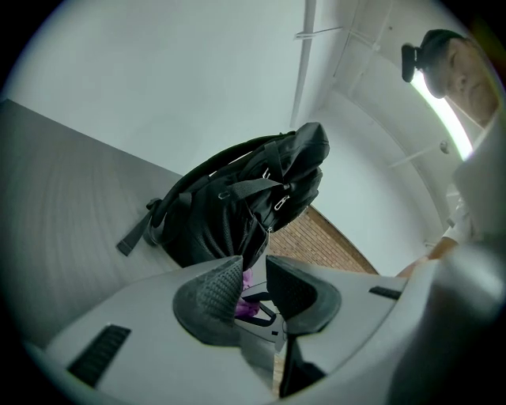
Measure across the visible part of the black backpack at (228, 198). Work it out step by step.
True size ≈ 24.8 cm
Endpoints: (202, 164), (265, 247)
Size in pixels = √((265 - 202)² + (247 - 164)²) = 104 px
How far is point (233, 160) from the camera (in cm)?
29.2
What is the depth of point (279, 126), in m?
1.341
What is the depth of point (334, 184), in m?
1.623
